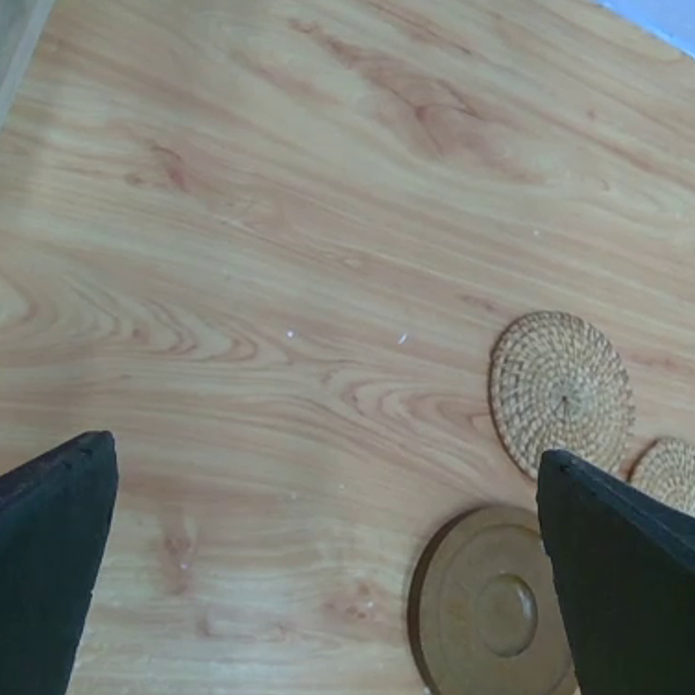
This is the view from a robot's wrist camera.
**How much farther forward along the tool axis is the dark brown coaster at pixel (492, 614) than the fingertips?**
5.8 cm

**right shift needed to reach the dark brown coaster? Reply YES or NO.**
YES

